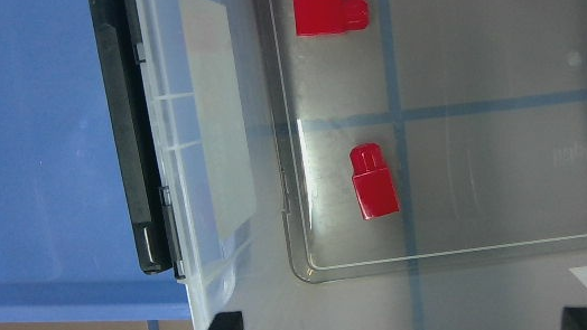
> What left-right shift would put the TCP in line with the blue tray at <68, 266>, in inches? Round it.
11 in to the left.
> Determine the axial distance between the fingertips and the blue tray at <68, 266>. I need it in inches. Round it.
11 in.
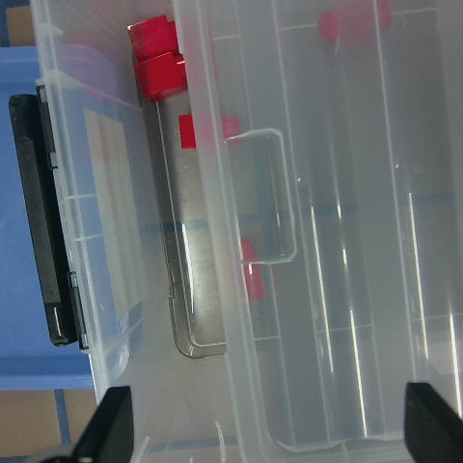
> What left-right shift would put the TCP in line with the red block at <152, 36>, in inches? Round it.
3 in to the left.
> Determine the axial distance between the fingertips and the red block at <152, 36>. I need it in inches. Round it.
10 in.
